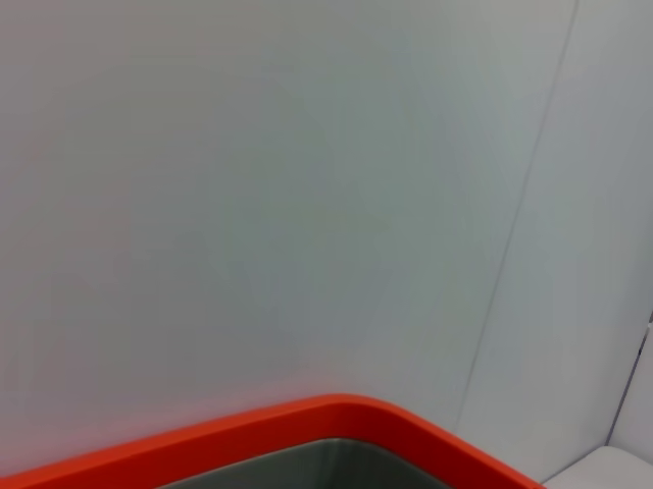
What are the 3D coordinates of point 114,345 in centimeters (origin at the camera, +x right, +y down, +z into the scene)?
(-8.4, 4.0, 25.7)

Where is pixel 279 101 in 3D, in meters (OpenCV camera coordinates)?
(-0.018, -0.064, 0.270)

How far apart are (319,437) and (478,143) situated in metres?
0.199

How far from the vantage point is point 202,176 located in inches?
10.13

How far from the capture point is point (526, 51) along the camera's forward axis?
38.4 cm

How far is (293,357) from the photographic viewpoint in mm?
332

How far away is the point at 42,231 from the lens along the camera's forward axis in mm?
222

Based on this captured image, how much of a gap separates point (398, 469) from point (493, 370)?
17.5 centimetres

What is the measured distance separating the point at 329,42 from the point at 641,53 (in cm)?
33.2

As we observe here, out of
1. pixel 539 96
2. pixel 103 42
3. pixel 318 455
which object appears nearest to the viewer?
pixel 103 42

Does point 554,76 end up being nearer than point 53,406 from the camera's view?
No

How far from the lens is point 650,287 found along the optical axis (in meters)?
0.695

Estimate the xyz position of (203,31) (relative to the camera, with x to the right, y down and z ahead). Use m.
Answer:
(-0.044, -0.083, 0.236)

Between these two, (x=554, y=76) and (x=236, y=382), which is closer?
(x=236, y=382)

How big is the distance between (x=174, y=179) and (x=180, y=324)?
0.067m

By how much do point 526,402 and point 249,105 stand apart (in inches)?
16.52

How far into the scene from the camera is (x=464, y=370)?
0.464 metres

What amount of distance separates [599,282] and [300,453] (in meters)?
0.374

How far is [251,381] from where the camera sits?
0.317 meters

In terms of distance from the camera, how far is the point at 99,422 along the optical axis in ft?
0.867

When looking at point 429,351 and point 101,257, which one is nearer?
point 101,257

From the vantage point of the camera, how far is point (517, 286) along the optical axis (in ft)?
1.569

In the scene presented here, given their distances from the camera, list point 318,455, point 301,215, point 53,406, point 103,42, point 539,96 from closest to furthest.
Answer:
point 103,42
point 53,406
point 301,215
point 318,455
point 539,96
